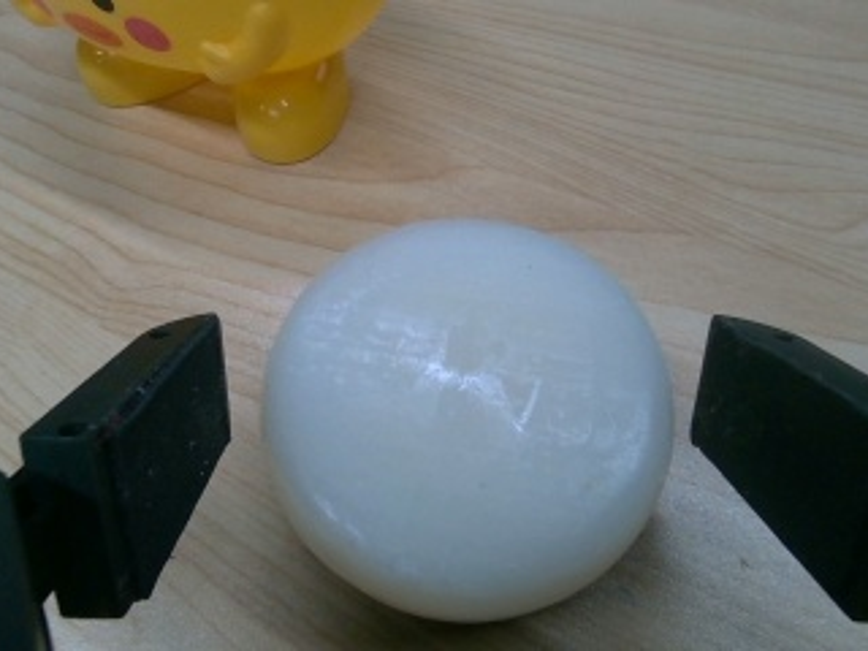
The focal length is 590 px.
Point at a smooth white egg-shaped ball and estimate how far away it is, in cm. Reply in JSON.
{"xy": [470, 389], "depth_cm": 8.8}
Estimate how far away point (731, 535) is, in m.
0.11
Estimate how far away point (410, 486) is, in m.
0.08
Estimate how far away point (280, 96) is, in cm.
15.5
